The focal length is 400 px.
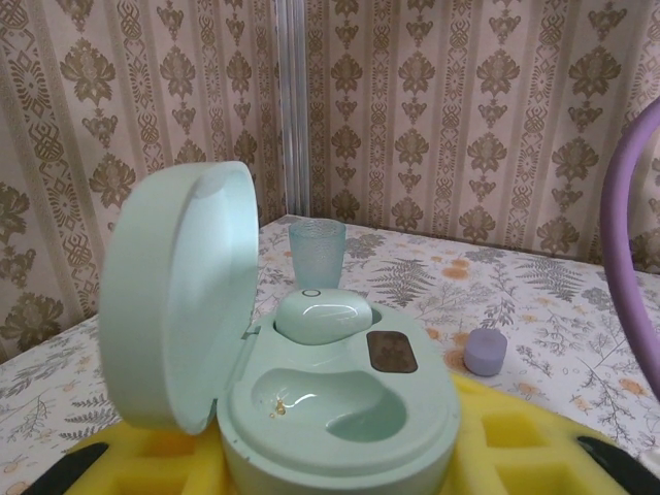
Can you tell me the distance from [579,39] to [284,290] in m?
0.590

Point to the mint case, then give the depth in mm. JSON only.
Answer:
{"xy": [340, 413], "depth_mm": 64}

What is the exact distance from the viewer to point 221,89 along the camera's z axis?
685mm

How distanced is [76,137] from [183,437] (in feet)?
1.757

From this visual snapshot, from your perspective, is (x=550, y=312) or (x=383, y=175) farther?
(x=383, y=175)

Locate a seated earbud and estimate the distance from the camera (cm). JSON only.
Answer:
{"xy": [323, 315], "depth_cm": 8.1}

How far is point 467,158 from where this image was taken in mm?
745

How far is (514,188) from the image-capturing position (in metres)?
0.726

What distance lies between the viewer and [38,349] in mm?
458

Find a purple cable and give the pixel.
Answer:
(618,241)

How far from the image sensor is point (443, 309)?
1.745ft

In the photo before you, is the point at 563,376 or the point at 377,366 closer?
the point at 377,366

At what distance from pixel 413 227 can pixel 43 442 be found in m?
0.685

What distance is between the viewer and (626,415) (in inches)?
14.32

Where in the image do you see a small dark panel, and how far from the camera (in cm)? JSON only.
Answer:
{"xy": [392, 353], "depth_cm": 7.4}

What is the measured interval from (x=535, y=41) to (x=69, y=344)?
0.791 meters

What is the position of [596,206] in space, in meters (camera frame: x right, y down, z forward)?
(0.448, -0.070, 0.677)

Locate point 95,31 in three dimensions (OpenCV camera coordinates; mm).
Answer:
(-289, -263, 482)

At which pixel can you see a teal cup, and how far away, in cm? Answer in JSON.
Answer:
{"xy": [318, 253], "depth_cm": 51.8}

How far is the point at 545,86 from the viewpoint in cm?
65.1

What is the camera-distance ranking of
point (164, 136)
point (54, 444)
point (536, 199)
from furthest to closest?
point (536, 199) → point (164, 136) → point (54, 444)

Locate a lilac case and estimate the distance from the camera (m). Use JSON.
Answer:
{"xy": [485, 353], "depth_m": 0.410}

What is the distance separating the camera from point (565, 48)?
0.622 m
